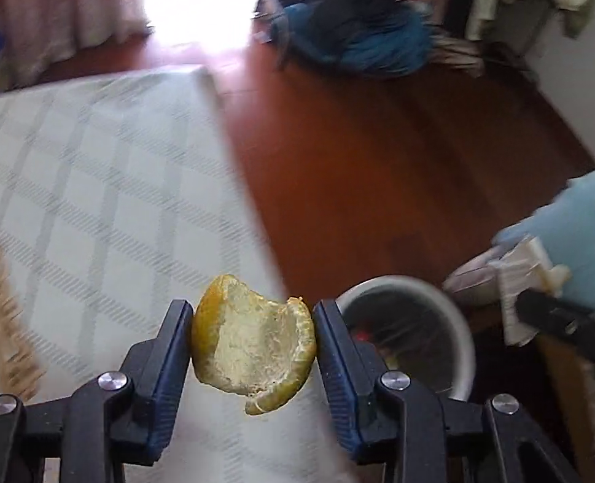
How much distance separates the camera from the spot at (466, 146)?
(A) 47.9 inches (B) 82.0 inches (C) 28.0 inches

(A)

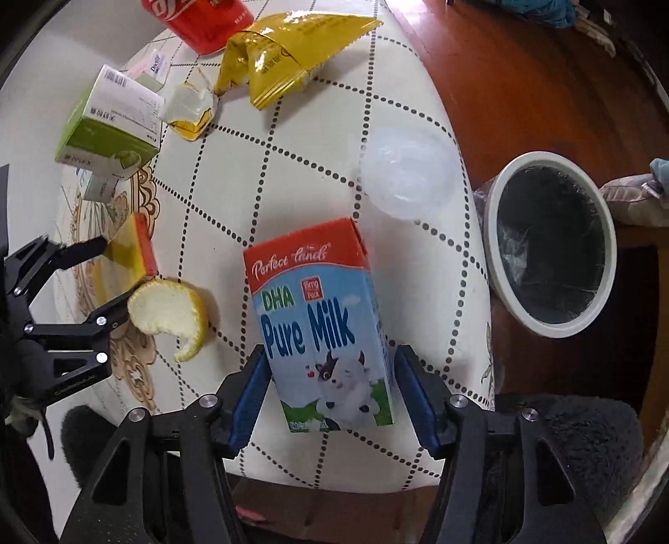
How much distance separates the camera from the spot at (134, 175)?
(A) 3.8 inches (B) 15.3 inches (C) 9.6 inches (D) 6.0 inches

(D)

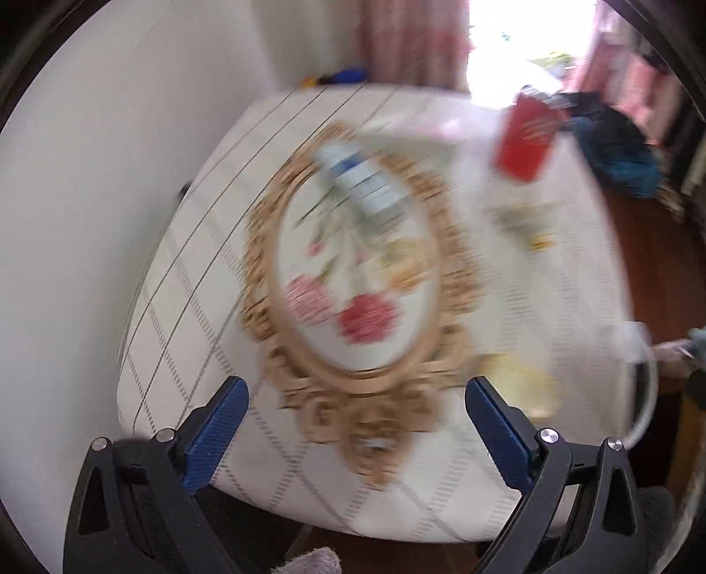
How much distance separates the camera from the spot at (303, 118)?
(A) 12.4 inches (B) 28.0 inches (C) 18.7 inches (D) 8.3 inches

(A)

